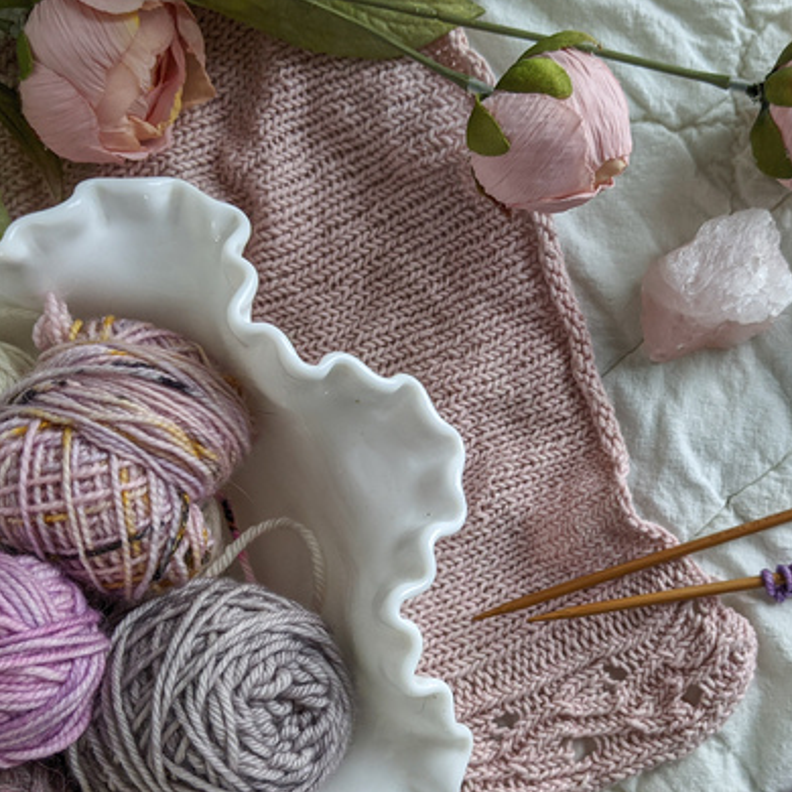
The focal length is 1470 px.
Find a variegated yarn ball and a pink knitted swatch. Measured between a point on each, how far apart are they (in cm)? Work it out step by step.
Variegated yarn ball: at (110, 453), depth: about 32.7 cm
Pink knitted swatch: at (486, 376), depth: about 40.9 cm
Gap in the image plane: about 8.4 cm
Depth gap = 40.9 - 32.7 = 8.2 cm
Distance = sqrt(gap in the image plane^2 + depth gap^2) = sqrt(8.4^2 + 8.2^2) = 11.7 cm
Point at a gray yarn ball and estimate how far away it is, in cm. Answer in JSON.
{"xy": [216, 711], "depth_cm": 32.7}
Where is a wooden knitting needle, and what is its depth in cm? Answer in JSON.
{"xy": [758, 579], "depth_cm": 41.1}
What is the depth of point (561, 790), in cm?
41.1
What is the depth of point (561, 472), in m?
0.413
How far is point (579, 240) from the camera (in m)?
0.420
